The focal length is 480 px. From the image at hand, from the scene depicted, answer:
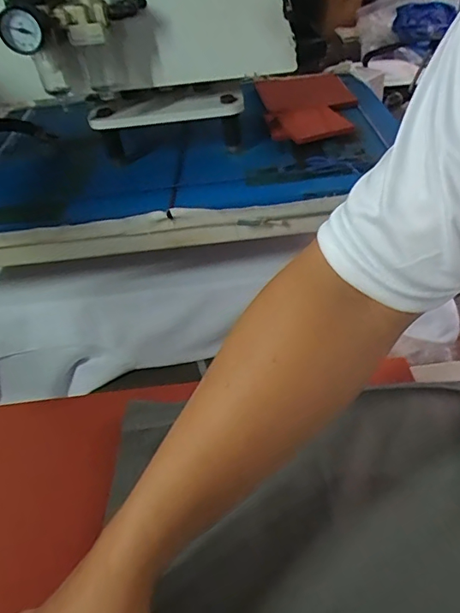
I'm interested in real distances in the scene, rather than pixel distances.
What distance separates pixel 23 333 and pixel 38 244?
14.7cm

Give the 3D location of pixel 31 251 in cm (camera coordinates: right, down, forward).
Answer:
(-22.6, -6.4, 55.6)

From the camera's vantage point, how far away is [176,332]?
627mm

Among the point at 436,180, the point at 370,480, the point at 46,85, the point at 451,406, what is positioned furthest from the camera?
the point at 46,85

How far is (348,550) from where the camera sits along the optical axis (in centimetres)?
35.9

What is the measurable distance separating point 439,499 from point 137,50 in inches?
20.97

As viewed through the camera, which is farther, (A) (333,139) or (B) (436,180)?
(A) (333,139)

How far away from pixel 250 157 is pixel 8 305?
1.177 ft

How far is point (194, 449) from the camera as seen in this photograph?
0.955ft

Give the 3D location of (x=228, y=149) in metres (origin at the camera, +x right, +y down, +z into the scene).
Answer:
(-0.002, -0.204, 0.617)

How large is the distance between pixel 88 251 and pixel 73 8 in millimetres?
251

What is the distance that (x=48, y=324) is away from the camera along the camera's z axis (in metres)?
0.631

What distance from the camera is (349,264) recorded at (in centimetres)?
28.4

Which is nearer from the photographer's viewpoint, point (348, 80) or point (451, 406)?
point (451, 406)

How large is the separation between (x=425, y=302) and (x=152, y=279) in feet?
1.350

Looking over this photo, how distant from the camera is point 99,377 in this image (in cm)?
63.5

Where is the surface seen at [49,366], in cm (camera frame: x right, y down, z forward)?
(-23.9, 7.9, 65.5)

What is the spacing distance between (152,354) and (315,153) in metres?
0.325

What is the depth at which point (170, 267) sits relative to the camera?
656 millimetres

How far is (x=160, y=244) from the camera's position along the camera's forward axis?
0.559 metres

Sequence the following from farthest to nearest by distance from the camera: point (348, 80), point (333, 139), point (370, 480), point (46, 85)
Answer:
point (348, 80) → point (333, 139) → point (46, 85) → point (370, 480)

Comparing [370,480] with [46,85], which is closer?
[370,480]

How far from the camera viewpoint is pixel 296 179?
0.547m
